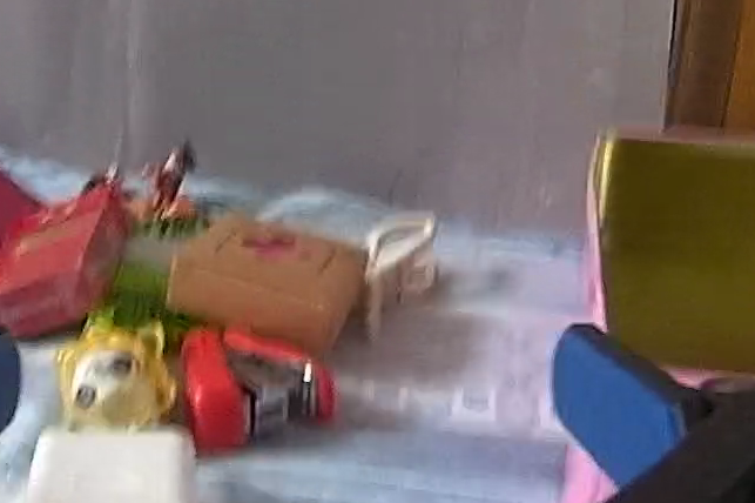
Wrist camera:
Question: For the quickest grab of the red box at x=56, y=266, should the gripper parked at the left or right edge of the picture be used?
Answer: left

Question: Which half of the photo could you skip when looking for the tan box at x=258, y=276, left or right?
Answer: right

